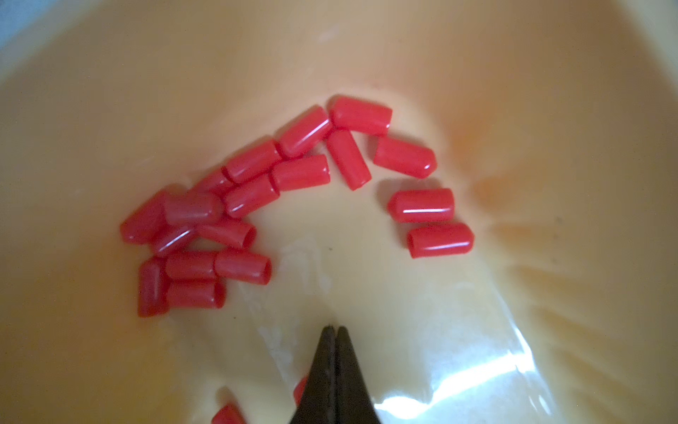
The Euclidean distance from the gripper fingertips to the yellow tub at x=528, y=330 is 7.2 centimetres.
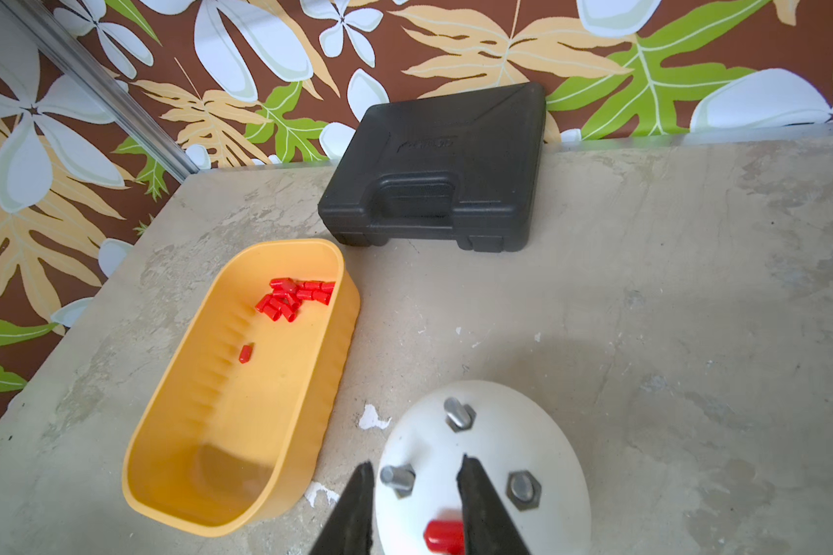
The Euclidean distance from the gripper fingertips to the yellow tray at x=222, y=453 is 31.4 centimetres.
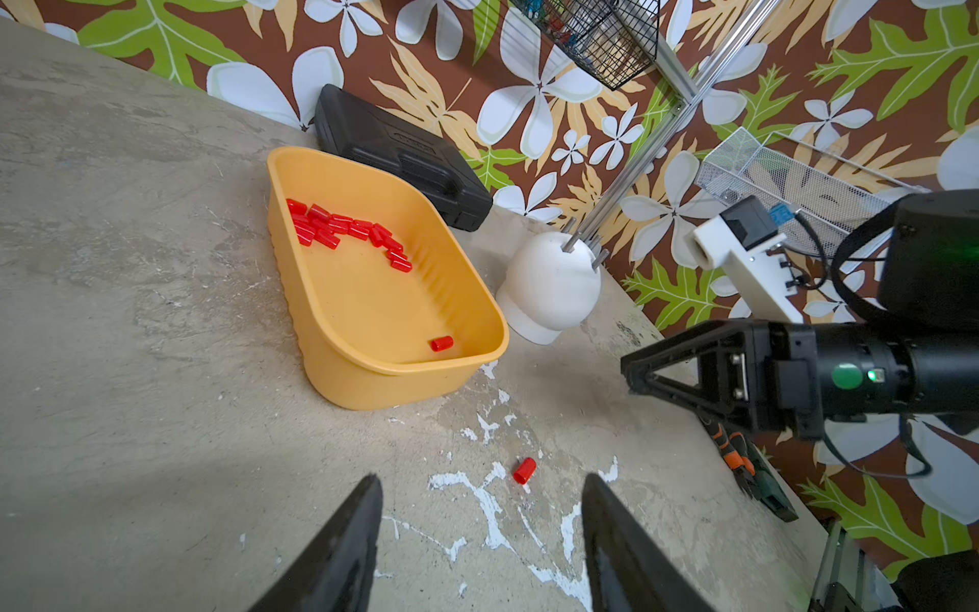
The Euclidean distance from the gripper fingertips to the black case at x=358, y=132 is 43.2 centimetres.
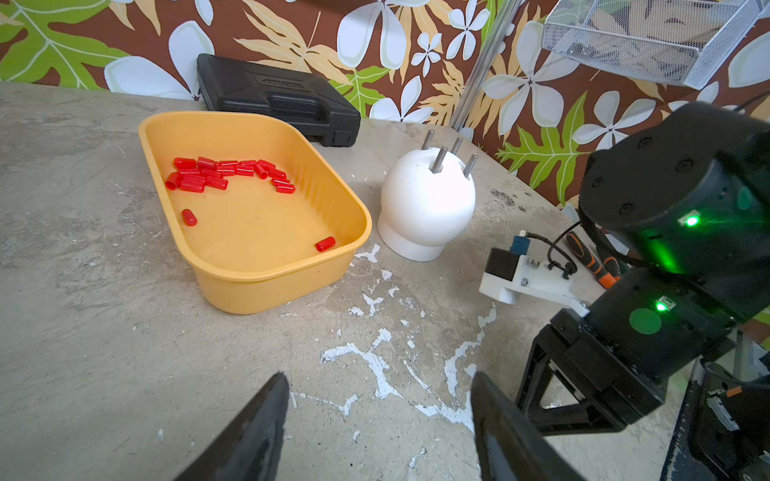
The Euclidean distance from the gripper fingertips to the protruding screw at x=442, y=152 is 24.0 centimetres.
